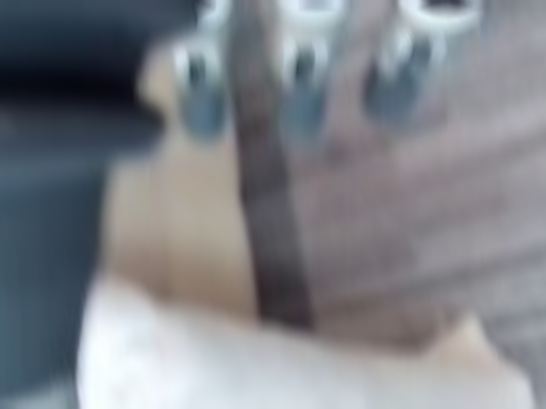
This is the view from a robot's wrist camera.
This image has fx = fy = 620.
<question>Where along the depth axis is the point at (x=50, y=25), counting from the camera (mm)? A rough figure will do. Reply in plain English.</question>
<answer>Looks like 50 mm.</answer>
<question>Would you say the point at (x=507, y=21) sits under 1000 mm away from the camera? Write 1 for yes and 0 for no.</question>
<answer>1</answer>
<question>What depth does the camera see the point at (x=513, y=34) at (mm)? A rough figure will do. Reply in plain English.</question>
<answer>It's 576 mm away.</answer>
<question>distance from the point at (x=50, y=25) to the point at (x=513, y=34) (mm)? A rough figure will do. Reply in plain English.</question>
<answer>~584 mm</answer>
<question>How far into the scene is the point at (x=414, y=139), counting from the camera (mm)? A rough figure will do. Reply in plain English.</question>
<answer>The depth is 583 mm.</answer>
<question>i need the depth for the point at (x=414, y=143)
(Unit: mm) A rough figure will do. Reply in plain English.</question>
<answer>Close to 581 mm.</answer>
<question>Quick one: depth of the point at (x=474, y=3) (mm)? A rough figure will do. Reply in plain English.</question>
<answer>Somewhere near 119 mm.</answer>
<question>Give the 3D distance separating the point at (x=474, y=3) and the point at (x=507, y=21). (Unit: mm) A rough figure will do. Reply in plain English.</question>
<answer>About 504 mm, straight-line.</answer>
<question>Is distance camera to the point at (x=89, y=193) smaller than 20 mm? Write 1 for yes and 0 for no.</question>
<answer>0</answer>
